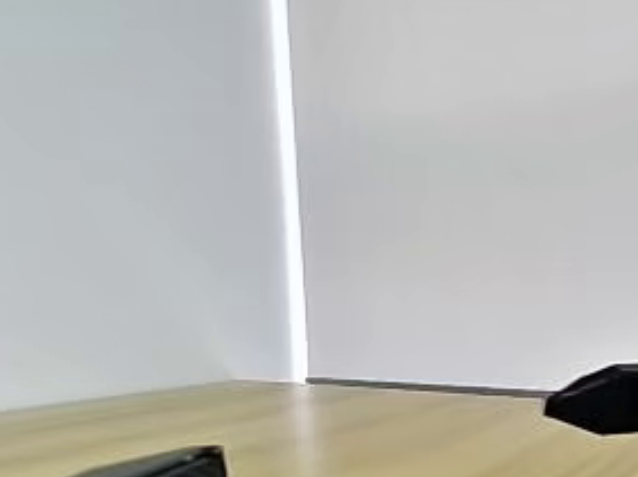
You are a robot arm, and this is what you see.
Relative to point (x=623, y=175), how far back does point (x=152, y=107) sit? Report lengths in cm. 16.7
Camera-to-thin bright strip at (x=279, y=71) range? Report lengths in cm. 111.3
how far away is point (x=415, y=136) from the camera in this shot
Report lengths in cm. 96.9
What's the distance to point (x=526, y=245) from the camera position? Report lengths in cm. 87.4
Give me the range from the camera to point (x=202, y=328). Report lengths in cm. 99.6
